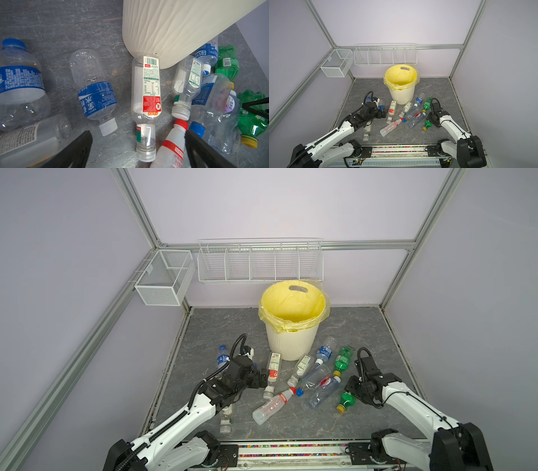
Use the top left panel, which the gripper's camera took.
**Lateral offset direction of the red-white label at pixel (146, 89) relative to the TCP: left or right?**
Right.

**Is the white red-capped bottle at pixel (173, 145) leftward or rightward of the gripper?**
Right.

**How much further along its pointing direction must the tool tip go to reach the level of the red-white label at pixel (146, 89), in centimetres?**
10.5cm.

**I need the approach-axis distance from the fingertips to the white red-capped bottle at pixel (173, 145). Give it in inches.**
2.5in.

